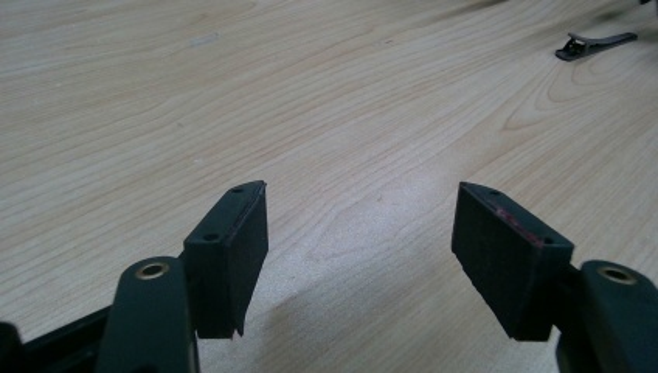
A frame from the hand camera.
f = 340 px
Input: As seen in the photo, which lies farther from the camera: the surface at <533, 70> or the surface at <277, 148>?
Output: The surface at <533, 70>
Input: Looking at this photo, what's the depth of the surface at <188, 224> (centimeters)? No need to be exact. Say it as you would aloud.
Output: Fourteen centimetres
Input: Along the viewing direction, how far away is the surface at <134, 31> (centimeters)? No need to be exact. Say it as you would aloud.
Output: Twenty-four centimetres
Input: the camera and the surface at <492, 207> more than 10 centimetres apart?
Output: No
Input: So how far away from us is the surface at <151, 216> in this picture (centimeters)? No need to be exact. Say it as you would aloud.
Output: Fourteen centimetres
Input: I need the actual distance from the surface at <533, 70> to the surface at <492, 207>, not the on-screen one. Give it in centimeters. No need to be exact. Say it as you would aloud.
Output: Nineteen centimetres
Input: what is distance of the surface at <436, 221> to the camera
Give it in centimeters. No need to be exact. Say it as you would aloud.
Output: Fourteen centimetres
Input: How far off is the surface at <151, 216> from the surface at <436, 221> (centimeters)? No need to be exact. Say it as you would aloud.
Output: Twelve centimetres
